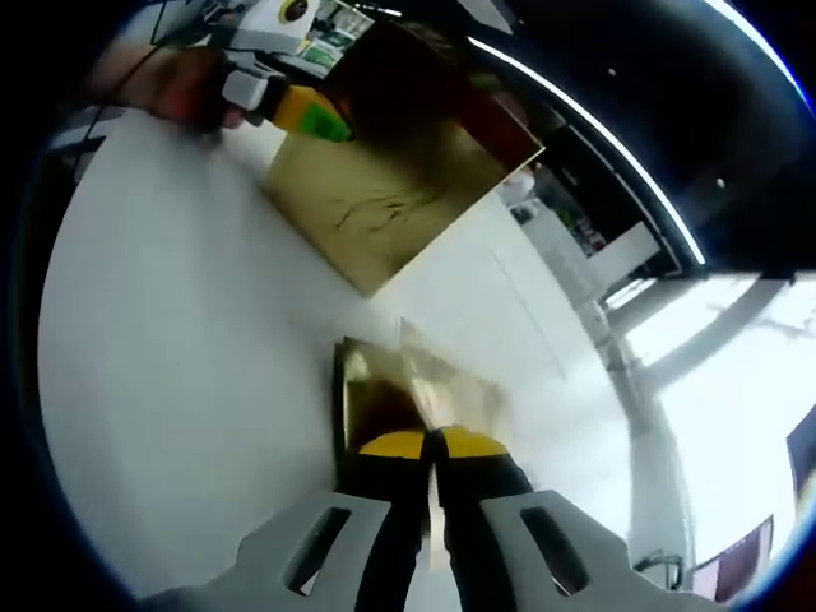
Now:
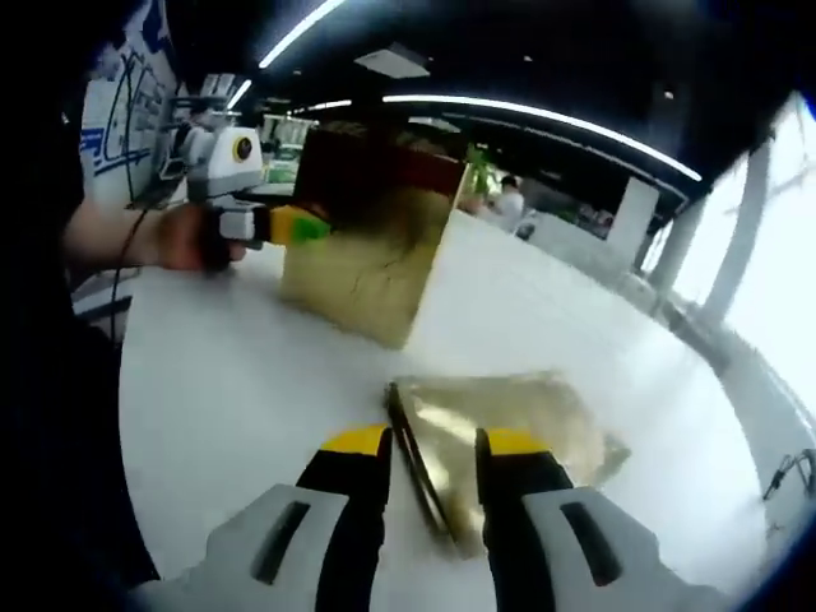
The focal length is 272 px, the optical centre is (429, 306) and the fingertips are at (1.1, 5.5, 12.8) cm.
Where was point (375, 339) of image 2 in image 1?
[346, 279]
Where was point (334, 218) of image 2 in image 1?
[358, 126]
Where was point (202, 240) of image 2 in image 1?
[199, 93]
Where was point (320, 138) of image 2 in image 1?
[389, 32]
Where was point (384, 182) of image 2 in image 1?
[437, 116]
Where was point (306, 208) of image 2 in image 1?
[332, 99]
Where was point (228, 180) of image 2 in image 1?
[260, 37]
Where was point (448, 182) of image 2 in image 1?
[509, 152]
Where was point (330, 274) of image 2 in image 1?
[327, 187]
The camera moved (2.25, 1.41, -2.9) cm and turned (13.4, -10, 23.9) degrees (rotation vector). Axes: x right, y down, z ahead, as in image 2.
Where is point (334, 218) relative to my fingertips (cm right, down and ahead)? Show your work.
In image 1: (358, 126)
Lens distortion: too large to triangulate
Depth: about 18.9 cm
Right of the camera: about -7.2 cm
Down from the camera: about -6.7 cm
From the fingertips = (right, down, depth) - fingertips = (-7.2, -6.7, 18.9) - (1.1, 5.5, 12.8) = (-8.3, -12.2, 6.1) cm
Between the fingers? no
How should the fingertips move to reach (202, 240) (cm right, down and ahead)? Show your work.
In image 1: (199, 93)
Lens distortion: too large to triangulate
Depth: about 18.8 cm
Right of the camera: about -22.1 cm
Down from the camera: about -6.5 cm
From the fingertips = (right, down, depth) - fingertips = (-22.1, -6.5, 18.8) - (1.1, 5.5, 12.8) = (-23.2, -12.0, 6.0) cm
Between the fingers? no
